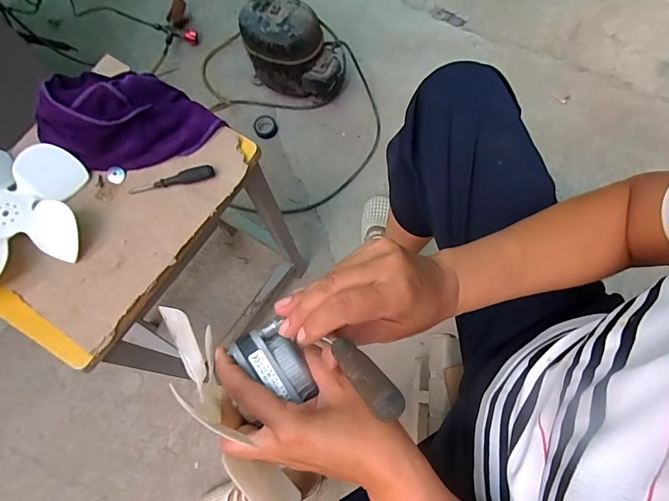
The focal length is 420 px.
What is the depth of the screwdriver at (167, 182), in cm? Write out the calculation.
Edge pixels: (130, 192), (215, 169)
True span parallel to the image plane ≈ 10.6 cm
Span in pixels = √((215 - 130)² + (192 - 169)²) = 88 px
Distance from the camera = focal length × true span / span in pixels = 420 × 10.6 / 88 = 50.6 cm
